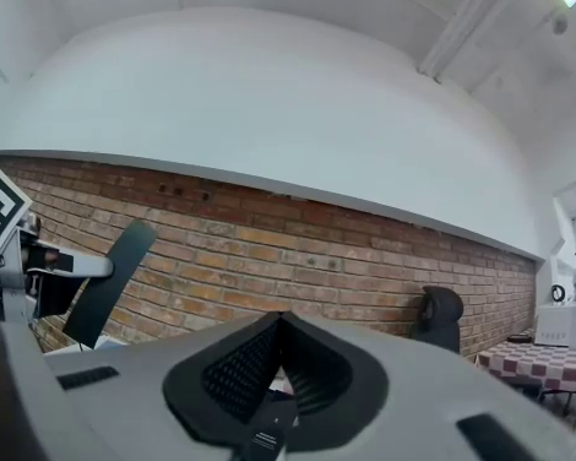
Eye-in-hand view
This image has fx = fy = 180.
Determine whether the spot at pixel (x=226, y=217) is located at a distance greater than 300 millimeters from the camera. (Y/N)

Y

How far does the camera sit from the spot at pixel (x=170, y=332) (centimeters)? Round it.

about 53 centimeters

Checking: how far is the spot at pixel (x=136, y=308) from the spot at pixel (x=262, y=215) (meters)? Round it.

about 0.59 meters

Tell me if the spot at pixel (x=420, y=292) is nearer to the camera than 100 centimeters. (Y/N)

Y

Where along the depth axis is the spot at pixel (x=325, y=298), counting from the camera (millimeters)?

about 654 millimeters

